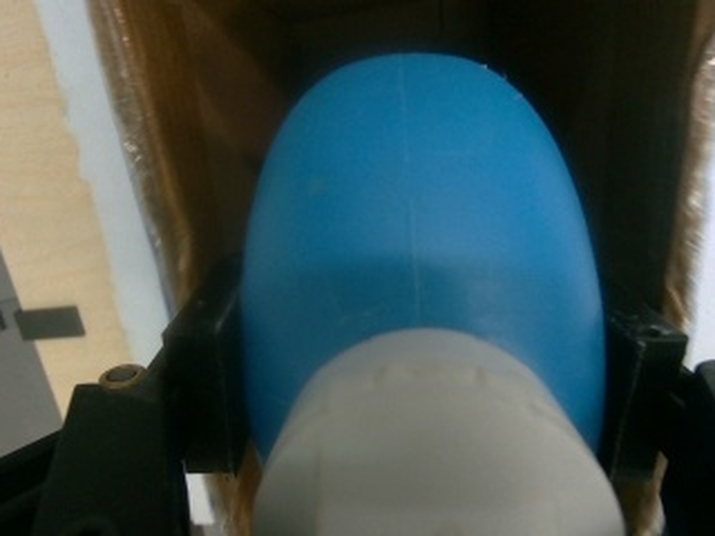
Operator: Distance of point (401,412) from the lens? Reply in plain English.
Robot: Roughly 5.4 centimeters from the viewpoint.
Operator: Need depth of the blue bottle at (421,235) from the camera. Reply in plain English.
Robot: 7.0 centimeters or so.
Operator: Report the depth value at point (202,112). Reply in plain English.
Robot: About 10.9 centimeters from the camera.
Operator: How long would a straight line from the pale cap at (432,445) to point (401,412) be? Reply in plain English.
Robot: About 0.5 centimeters, straight-line.
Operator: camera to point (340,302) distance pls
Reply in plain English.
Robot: That's 7.1 centimeters.
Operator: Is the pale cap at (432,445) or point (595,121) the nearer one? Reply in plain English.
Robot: The pale cap at (432,445), I think.
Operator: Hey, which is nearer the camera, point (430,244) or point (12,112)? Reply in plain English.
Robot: Point (430,244) is in front.
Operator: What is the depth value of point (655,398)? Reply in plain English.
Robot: 7.3 centimeters or so.
